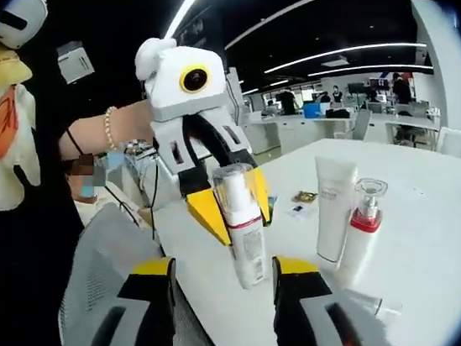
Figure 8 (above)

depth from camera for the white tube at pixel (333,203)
Roughly 19.7 cm from the viewpoint.
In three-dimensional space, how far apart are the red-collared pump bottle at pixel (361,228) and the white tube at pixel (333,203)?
Just about 5.3 cm.
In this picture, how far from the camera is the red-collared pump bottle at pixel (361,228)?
That's 15.2 cm.
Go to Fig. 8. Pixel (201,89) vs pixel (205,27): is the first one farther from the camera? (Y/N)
N
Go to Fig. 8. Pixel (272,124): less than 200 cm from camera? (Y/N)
N
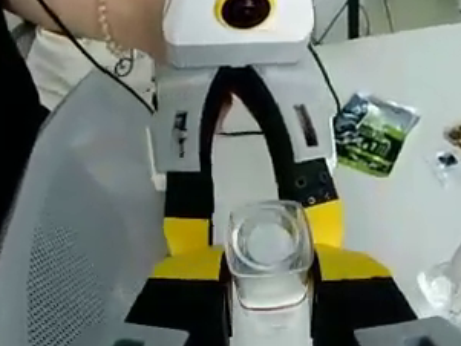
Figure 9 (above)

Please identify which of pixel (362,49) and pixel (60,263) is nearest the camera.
It looks like pixel (60,263) is nearer.
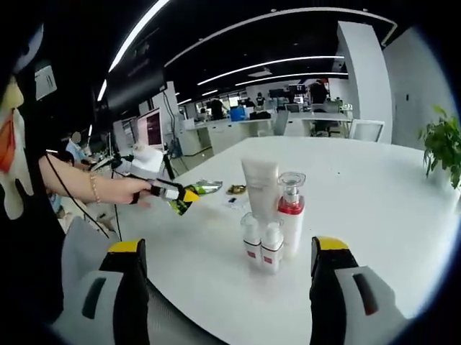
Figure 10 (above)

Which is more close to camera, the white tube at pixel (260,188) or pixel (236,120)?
The white tube at pixel (260,188) is closer.
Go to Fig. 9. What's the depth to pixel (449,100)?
43.5 cm or so.
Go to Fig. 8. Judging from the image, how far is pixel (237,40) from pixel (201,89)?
My estimate is 404.7 cm.
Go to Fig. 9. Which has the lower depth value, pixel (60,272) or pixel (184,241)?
Going with pixel (184,241).
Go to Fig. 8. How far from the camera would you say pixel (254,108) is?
537.4 cm or so.
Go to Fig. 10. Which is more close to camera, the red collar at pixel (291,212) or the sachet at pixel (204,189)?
Going with the red collar.
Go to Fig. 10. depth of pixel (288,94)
The depth is 452.7 cm.
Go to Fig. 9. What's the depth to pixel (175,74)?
Roughly 16.8 cm from the viewpoint.
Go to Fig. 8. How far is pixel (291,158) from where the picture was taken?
About 86.5 cm.
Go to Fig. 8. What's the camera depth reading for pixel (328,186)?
Roughly 20.0 cm.
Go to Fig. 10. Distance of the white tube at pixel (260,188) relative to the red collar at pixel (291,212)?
My estimate is 6.1 cm.
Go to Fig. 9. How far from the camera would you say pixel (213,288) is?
9.1 cm or so.
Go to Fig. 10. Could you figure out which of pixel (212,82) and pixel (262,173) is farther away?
Looks like pixel (212,82).
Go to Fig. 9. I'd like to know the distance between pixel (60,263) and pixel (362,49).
roughly 64.3 cm
